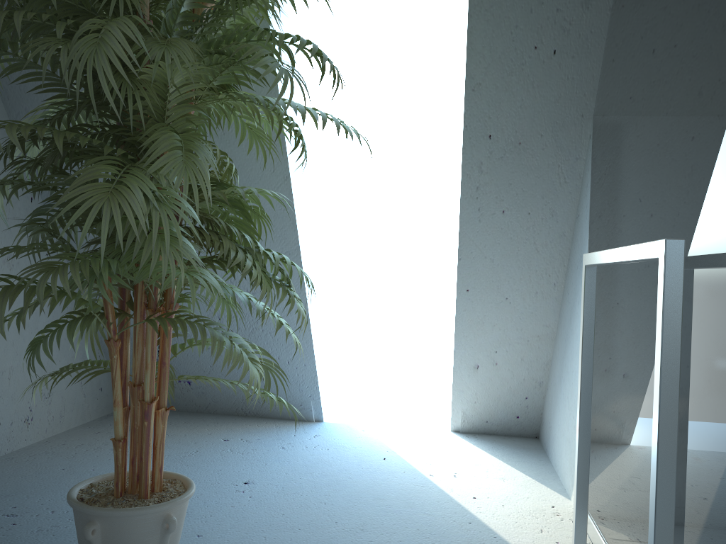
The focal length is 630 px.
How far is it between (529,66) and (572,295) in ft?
2.85

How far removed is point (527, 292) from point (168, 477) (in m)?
1.64

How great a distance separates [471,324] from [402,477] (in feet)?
2.42

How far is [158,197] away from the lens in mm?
1169

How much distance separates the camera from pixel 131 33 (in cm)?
105

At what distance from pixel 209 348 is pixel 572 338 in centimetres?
172

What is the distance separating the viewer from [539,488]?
7.85 feet

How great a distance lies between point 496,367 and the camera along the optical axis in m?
2.92

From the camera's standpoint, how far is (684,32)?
4.25 feet

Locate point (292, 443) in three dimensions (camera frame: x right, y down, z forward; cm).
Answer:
(-32, 79, 289)

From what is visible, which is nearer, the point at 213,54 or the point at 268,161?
the point at 213,54

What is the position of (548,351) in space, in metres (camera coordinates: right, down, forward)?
(0.83, 0.36, 2.82)

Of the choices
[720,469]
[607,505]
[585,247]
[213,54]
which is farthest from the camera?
[585,247]

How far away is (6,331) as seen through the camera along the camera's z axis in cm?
253

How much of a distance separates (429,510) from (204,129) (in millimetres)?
1430

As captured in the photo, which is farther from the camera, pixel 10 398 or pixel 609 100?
pixel 10 398

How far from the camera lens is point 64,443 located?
9.00 ft

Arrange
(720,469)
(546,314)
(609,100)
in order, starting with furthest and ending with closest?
(546,314) > (609,100) > (720,469)

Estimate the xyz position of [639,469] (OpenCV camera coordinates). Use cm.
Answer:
(65, 46, 148)

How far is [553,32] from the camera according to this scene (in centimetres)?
202

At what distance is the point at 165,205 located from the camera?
43.9 inches

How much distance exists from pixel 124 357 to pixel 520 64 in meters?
1.53

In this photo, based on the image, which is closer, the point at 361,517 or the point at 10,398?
the point at 361,517
